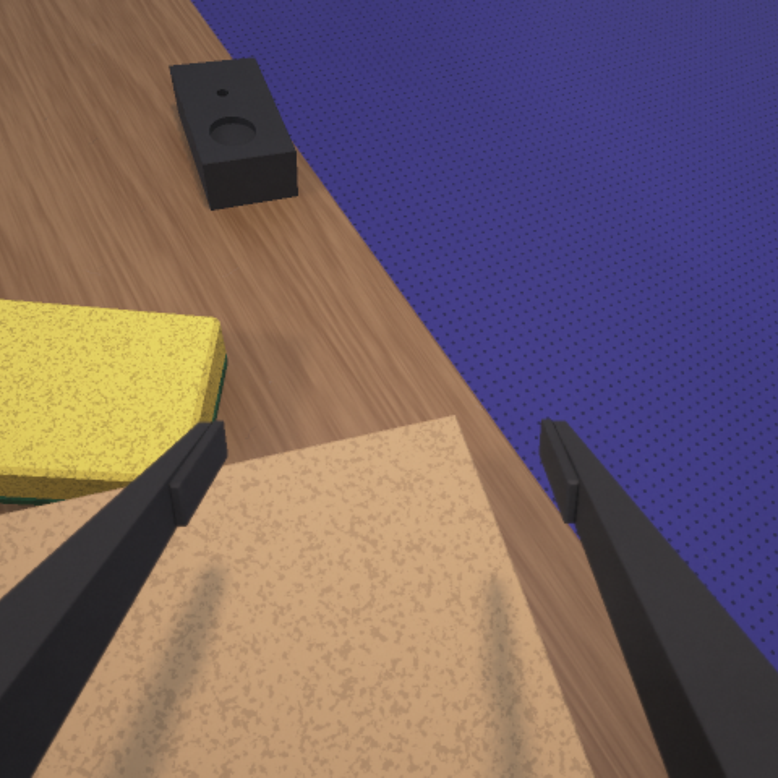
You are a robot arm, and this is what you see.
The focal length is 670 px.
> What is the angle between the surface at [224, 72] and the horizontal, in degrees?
approx. 0 degrees
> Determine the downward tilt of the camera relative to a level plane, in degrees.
approx. 58 degrees
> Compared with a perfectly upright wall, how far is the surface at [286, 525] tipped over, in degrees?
approx. 90 degrees
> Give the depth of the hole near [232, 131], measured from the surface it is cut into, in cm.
approx. 0.4 cm
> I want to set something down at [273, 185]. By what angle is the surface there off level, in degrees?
approx. 90 degrees
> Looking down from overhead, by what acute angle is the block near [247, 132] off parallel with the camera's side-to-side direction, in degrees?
approx. 70 degrees
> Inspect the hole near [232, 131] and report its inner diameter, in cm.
approx. 2.1 cm
